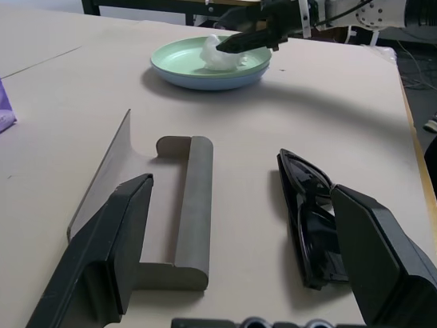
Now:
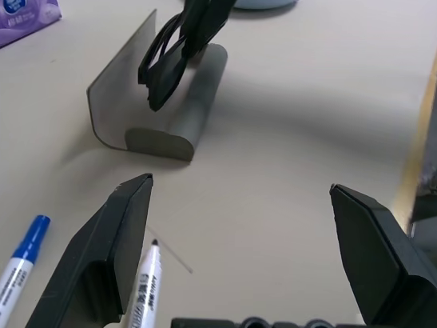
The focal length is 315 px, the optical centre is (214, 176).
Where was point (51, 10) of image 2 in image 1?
[4, 116]
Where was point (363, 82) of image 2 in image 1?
[354, 155]
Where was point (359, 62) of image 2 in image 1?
[341, 134]
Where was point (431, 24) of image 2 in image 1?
[389, 87]
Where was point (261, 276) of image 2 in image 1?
out of view
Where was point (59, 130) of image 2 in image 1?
[28, 272]
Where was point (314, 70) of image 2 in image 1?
[302, 148]
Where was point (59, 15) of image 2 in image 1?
[14, 120]
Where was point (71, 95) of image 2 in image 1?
[38, 220]
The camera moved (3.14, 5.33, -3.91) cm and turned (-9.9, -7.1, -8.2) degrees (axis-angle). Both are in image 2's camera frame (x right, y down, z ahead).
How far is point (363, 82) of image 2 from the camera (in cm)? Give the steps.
Match in image 1: (354, 155)
Lens distortion: small
Corrected for the turn = (354, 155) rotated by (9.9, 7.1, 8.2) degrees = (413, 121)
Parallax in x = 413 − 363 = 50 px
Pixels from centre = 413 − 214 = 199 px
Depth = (focal length × move right − pixels from centre × move ahead) / parallax = (315 × 3.14 − 199 × (-3.91)) / 50 = (989.1 − (-778.09)) / 50 = 1767.19 / 50 = 35.3 cm
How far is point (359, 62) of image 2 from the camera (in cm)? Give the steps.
Match in image 1: (341, 134)
Lens distortion: small
Corrected for the turn = (341, 134) rotated by (9.9, 7.1, 8.2) degrees = (404, 96)
Parallax in x = 404 − 359 = 45 px
Pixels from centre = 404 − 214 = 190 px
Depth = (focal length × move right − pixels from centre × move ahead) / parallax = (315 × 3.14 − 190 × (-3.91)) / 45 = (989.1 − (-742.9)) / 45 = 1732 / 45 = 38.5 cm
